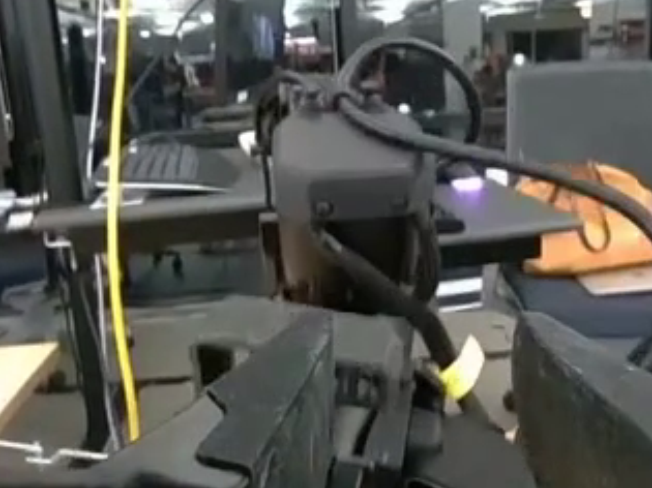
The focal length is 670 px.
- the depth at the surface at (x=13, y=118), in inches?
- 118.5 in
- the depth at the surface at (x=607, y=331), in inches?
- 61.0 in
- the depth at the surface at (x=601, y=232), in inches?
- 69.3 in
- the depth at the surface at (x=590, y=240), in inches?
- 69.0 in
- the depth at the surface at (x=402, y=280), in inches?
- 10.2 in
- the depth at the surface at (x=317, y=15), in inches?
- 122.7 in
